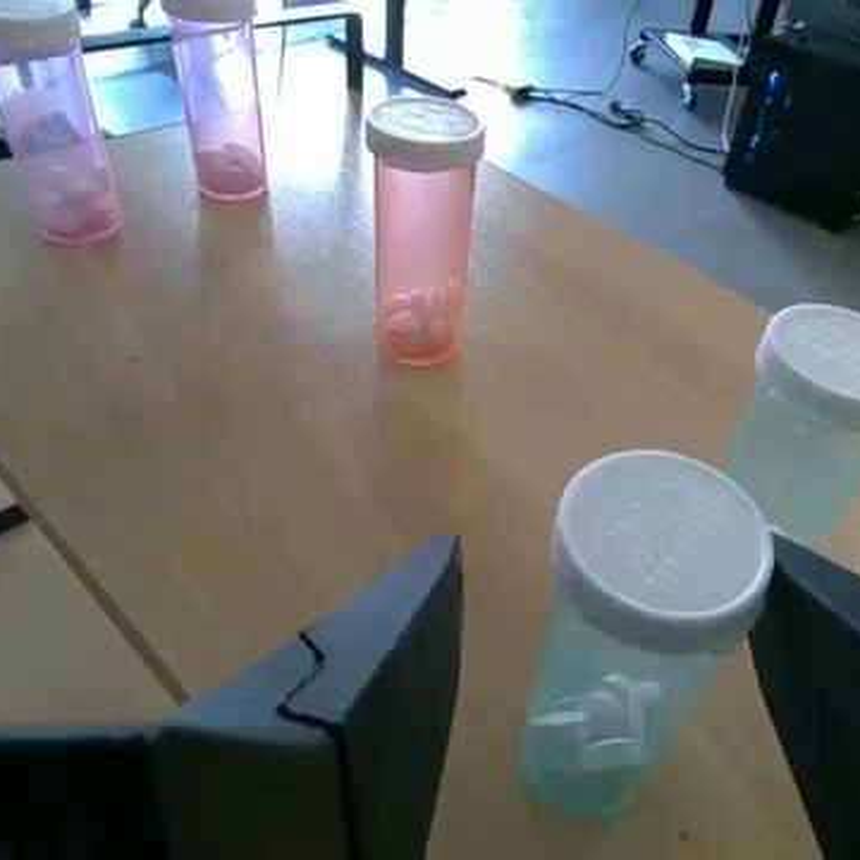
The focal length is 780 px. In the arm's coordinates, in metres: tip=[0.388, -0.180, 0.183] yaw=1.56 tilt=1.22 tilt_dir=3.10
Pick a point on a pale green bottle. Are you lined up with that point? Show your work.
Pale green bottle: pixel (641, 627)
Spot straight below the gripper: (614, 562)
Error right in the image ≈ -0.001 m
Error up in the image ≈ -0.022 m
Image right, in the arm's axes = (cos(yaw), sin(yaw)) = (cos(1.56), sin(1.56)) = (0.011, 1.000)
Image up, in the arm's axes = (-sin(yaw), cos(yaw)) = (-1.000, 0.011)
Move = error right × image right + error up × image up = -0.001 × (0.011, 1.000) + (-0.022) × (-1.000, 0.011) = (0.022, -0.001) m
Goal = tip + move = (0.388, -0.180) + (0.022, -0.001) = (0.410, -0.181) m
Length of the move = √(0.022² + (-0.001)²) = 0.022 m
Lined up (within 0.02 m)? 0.022 ≥ 0.02, so no
